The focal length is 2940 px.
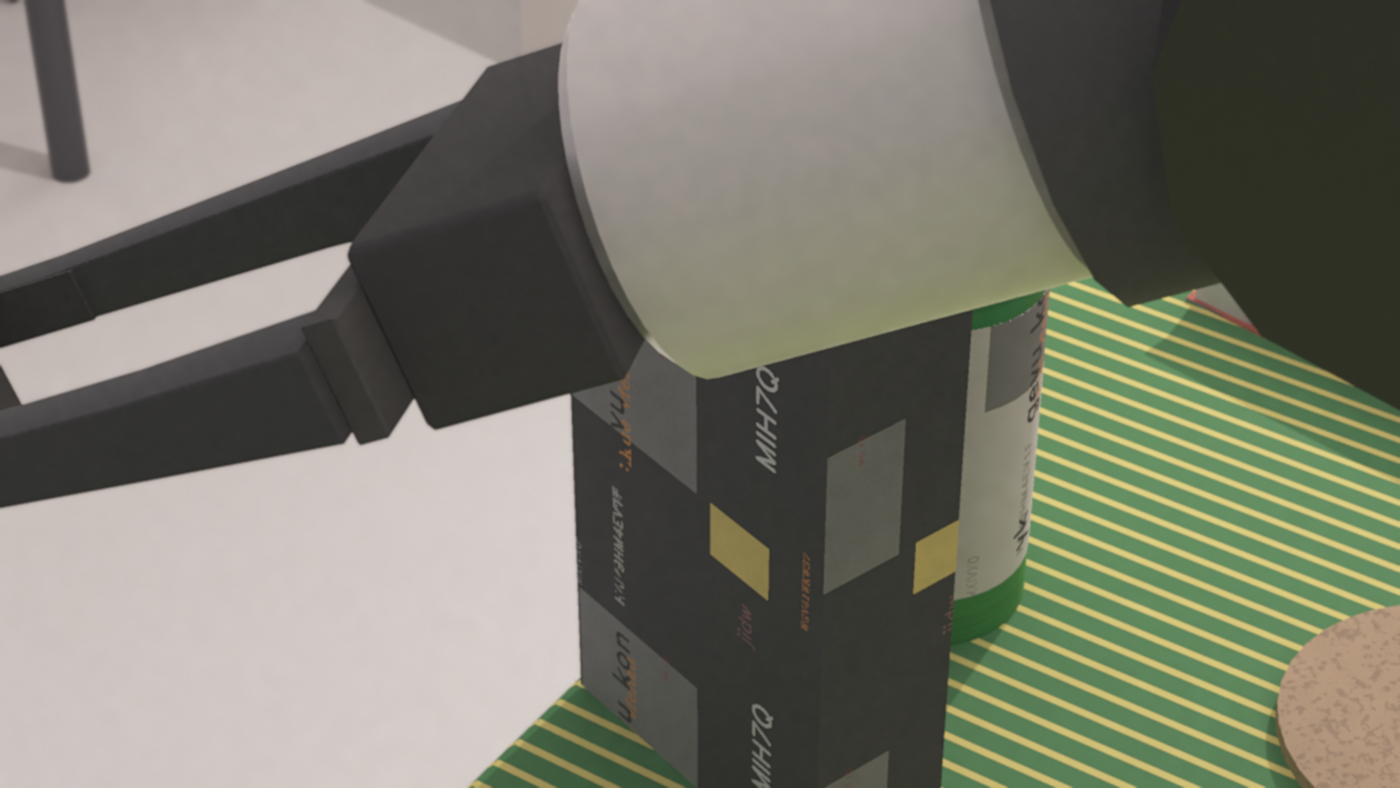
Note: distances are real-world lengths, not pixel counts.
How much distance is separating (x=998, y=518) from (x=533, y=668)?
1.01 meters

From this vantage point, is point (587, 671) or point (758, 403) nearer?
point (758, 403)

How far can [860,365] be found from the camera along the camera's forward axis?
0.57 metres

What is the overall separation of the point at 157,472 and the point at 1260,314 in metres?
0.17

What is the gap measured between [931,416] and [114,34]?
176.6 cm

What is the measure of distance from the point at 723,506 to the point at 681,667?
2.29 inches

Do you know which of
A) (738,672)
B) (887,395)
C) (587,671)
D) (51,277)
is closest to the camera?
(51,277)

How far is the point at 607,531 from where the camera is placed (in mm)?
664

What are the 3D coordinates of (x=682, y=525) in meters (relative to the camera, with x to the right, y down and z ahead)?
(-0.004, 0.028, 0.635)

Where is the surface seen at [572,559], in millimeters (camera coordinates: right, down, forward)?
(-77, 100, 1766)

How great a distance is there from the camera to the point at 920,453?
0.60 m

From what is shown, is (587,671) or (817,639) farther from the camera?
(587,671)

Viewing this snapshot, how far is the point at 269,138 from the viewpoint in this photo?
7.034 ft

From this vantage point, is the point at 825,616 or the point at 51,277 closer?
the point at 51,277

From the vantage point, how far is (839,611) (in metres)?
0.60

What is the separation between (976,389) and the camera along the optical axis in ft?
2.20

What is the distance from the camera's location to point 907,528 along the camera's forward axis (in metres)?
0.61

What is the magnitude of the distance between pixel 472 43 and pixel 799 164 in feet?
6.08

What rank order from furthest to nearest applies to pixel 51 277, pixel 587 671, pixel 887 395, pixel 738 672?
pixel 587 671, pixel 738 672, pixel 887 395, pixel 51 277

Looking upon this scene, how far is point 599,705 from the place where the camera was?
0.70 m

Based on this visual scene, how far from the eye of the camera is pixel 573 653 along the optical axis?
1.70 meters

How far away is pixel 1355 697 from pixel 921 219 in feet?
1.04

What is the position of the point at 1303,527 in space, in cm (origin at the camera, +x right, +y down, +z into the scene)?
(15.5, 3.4, 75.4)
